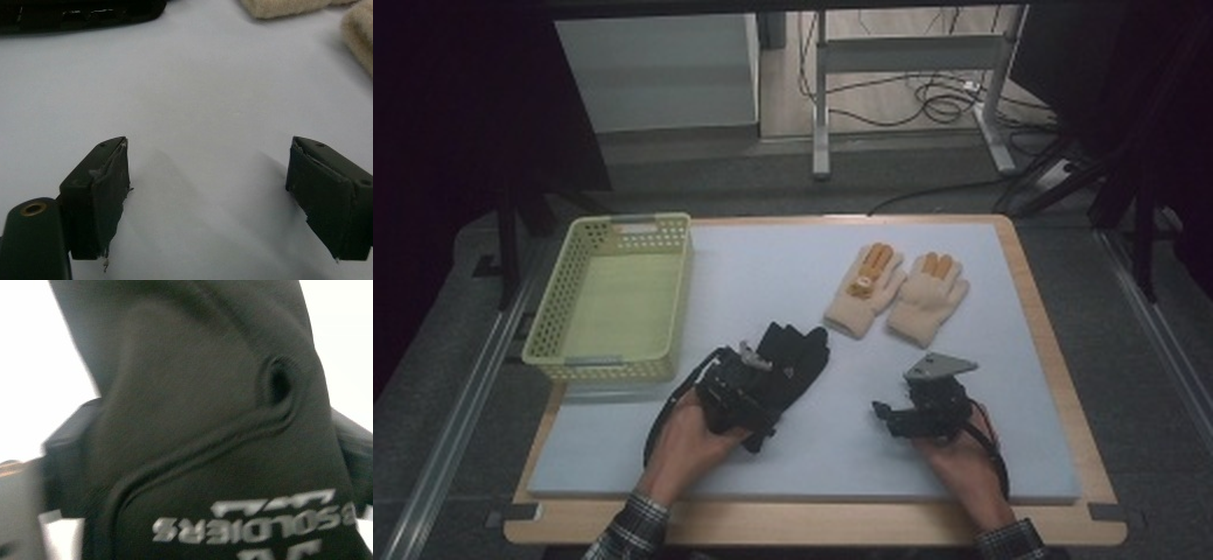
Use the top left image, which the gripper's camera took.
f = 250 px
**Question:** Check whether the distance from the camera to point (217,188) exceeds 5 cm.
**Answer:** yes

